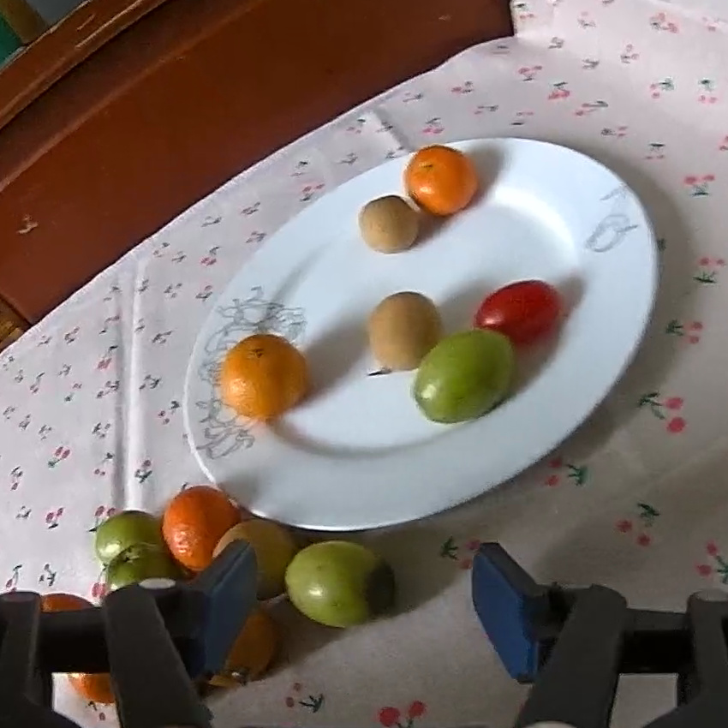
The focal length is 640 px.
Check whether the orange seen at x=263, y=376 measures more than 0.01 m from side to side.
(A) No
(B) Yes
B
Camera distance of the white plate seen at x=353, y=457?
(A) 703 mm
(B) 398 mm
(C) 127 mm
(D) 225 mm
D
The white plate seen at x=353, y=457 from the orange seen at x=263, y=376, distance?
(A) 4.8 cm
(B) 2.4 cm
A
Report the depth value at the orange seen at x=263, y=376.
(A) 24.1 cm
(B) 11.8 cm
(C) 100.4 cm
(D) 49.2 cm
A
